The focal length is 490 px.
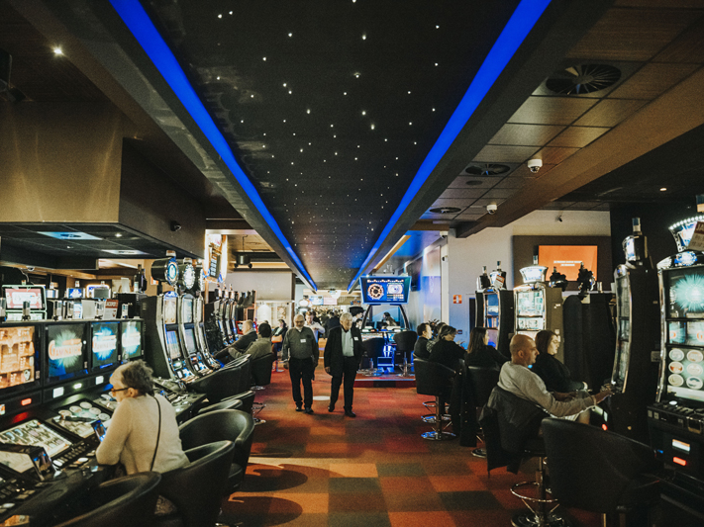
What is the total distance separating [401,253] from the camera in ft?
45.9

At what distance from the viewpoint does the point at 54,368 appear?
257 centimetres

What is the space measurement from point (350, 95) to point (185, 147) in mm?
1233

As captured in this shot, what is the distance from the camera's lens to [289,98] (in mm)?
3172

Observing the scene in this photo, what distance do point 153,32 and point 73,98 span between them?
8.26 ft

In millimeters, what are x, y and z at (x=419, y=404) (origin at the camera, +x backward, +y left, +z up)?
(-6995, -964, -2026)

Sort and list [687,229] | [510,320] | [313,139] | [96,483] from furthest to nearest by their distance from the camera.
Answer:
[510,320]
[313,139]
[687,229]
[96,483]

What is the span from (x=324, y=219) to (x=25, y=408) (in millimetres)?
5305

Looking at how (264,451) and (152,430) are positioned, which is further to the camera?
(264,451)

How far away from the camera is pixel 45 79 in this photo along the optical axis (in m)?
3.94

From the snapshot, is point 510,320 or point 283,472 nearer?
point 283,472

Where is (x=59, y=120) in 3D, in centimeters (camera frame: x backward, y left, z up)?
(-448, 267, 131)

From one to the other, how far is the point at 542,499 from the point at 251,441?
1.84 meters

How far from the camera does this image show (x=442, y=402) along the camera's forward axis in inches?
210

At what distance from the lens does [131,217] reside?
4.87 m

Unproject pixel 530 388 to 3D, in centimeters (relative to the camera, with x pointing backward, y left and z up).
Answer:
(-315, -115, -81)

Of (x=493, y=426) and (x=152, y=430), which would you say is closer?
(x=152, y=430)

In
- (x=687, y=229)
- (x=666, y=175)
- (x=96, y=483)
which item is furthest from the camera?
(x=666, y=175)

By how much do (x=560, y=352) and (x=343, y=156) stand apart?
12.9 ft

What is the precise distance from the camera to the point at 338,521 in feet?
10.1

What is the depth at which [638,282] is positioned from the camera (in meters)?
3.50

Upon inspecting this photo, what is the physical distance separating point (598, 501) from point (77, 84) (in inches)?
184

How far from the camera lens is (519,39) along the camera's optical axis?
229 centimetres
